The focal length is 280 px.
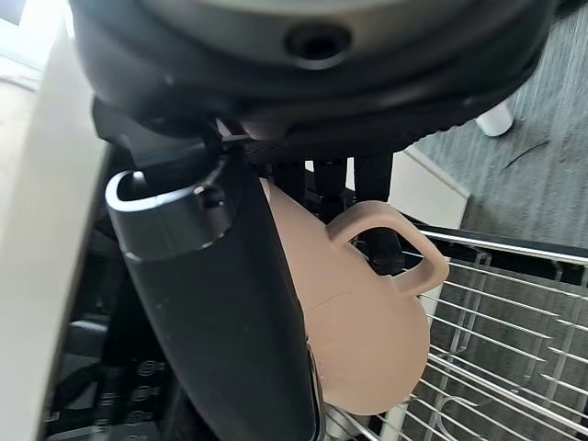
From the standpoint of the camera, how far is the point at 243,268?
0.186 ft

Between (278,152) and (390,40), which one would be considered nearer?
(390,40)

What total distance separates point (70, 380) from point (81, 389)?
13mm

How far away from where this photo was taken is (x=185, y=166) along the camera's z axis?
54 millimetres

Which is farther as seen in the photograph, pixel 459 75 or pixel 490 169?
pixel 490 169

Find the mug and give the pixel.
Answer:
(368, 313)

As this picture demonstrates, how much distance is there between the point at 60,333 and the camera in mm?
177

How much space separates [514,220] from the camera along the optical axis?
61.4cm

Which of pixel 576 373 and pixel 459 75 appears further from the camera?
pixel 576 373

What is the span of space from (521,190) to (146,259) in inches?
30.76

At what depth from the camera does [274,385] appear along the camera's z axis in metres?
0.07

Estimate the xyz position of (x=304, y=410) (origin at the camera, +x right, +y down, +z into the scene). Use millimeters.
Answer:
(3, 47, 72)

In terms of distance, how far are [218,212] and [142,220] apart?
13mm

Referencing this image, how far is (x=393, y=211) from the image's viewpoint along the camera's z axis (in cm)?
11.6

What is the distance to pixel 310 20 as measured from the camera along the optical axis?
39 millimetres

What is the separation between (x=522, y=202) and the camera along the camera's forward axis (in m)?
0.61

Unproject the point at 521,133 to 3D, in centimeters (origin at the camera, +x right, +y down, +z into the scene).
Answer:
(52.4, -22.3, 63.4)

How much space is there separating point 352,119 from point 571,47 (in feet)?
2.92
